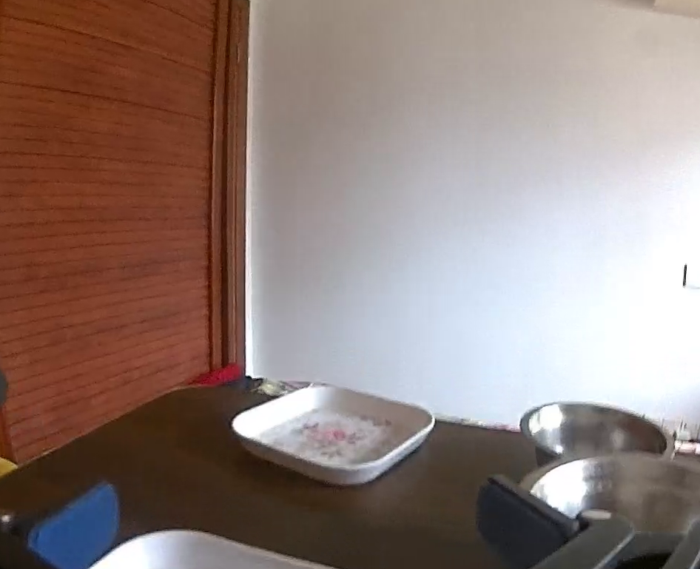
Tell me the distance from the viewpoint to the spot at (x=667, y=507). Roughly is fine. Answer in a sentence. The image puts the spot at (x=667, y=507) at a depth of 0.26 m.
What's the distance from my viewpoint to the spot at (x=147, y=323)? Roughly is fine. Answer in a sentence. In this image, the depth of the spot at (x=147, y=323) is roughly 1.12 m.
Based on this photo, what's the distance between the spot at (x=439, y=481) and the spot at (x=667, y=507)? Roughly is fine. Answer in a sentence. The spot at (x=439, y=481) and the spot at (x=667, y=507) are 0.17 m apart.
